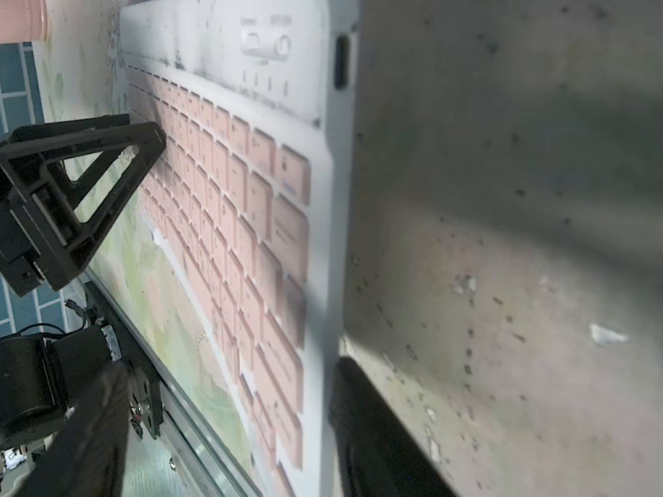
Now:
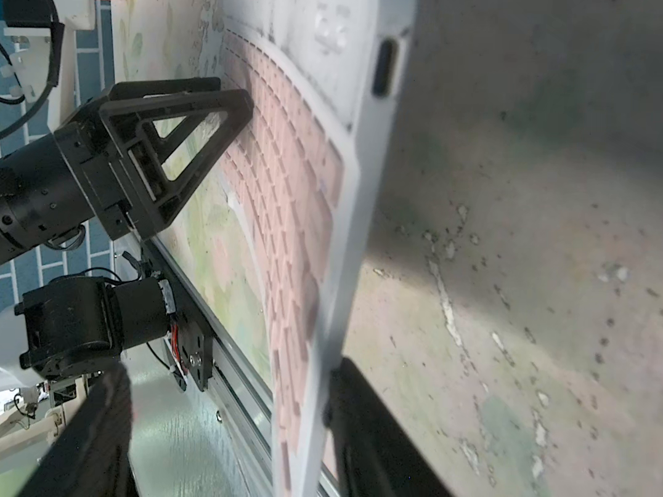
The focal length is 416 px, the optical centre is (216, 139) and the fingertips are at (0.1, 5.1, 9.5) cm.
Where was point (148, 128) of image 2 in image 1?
[54, 169]
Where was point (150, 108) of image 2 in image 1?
[54, 147]
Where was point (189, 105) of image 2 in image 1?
[97, 141]
